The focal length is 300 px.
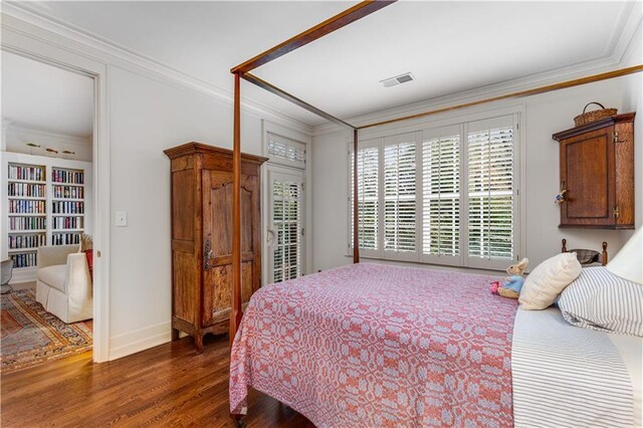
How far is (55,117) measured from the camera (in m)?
4.52

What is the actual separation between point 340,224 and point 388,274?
2025 mm

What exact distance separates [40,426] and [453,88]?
14.1ft

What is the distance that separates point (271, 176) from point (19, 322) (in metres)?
3.24

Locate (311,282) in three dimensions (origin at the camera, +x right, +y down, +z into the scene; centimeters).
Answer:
(-6, 45, 199)

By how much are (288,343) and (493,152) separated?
2864 mm

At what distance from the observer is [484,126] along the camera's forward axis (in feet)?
10.7

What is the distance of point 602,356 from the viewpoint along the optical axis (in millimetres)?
1002

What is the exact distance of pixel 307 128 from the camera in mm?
4605

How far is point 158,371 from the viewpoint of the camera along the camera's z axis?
7.84 ft

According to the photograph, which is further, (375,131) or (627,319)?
(375,131)

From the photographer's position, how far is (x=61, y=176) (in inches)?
219

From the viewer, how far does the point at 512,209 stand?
309cm

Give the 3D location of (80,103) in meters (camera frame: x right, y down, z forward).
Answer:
(-3.14, -1.44, 3.97)

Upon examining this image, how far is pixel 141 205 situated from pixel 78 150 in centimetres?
434

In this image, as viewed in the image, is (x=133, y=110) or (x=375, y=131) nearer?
(x=133, y=110)

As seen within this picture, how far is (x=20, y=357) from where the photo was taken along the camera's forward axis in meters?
2.55

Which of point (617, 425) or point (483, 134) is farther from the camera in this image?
point (483, 134)

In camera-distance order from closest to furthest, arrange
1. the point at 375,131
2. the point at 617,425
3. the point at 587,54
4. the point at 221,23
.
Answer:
the point at 617,425
the point at 221,23
the point at 587,54
the point at 375,131

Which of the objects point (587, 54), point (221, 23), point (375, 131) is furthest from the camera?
point (375, 131)

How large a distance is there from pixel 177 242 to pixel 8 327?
6.90 feet

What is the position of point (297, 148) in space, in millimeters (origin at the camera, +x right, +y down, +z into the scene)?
(-353, -983, 4539)

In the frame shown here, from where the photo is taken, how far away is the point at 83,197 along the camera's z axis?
5812mm
